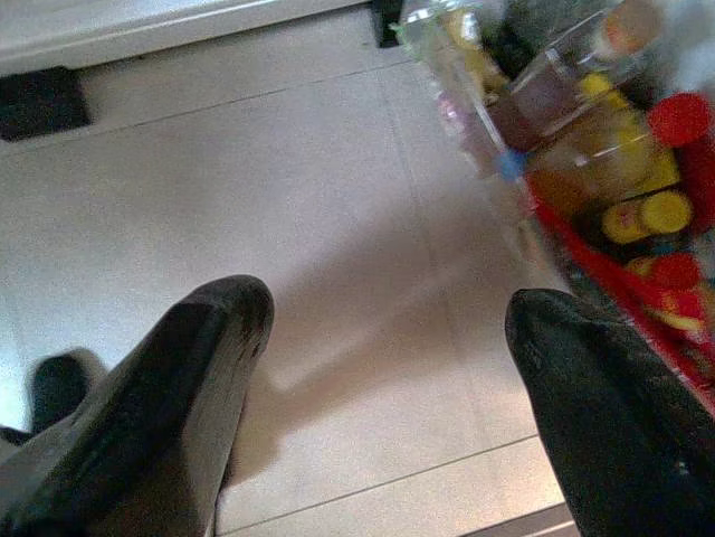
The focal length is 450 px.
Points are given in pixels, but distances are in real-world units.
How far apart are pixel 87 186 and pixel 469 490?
0.715 metres

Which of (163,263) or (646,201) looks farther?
(163,263)

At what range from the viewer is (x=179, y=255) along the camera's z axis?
25.89 inches

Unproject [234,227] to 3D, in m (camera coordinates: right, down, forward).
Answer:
(-0.183, -0.052, 0.670)

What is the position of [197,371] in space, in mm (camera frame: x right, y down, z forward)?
(-23, 15, 64)

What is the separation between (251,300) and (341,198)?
1.971 feet

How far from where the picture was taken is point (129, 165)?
26.14 inches

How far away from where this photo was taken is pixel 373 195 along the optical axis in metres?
0.687

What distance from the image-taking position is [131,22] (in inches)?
24.56

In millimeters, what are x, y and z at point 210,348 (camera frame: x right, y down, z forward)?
(-22, 13, 68)

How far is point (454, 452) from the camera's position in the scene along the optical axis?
670 millimetres

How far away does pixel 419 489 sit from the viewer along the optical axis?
66.3cm

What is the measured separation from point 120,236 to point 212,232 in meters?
0.131

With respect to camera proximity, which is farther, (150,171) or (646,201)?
(150,171)

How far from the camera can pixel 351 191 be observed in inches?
26.95

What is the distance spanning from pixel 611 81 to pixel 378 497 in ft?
1.943

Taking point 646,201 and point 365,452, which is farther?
point 365,452

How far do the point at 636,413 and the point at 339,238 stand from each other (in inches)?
24.66

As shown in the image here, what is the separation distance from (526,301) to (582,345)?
0.066 feet

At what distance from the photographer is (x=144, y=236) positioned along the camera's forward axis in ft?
2.147

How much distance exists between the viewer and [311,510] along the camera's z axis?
646mm
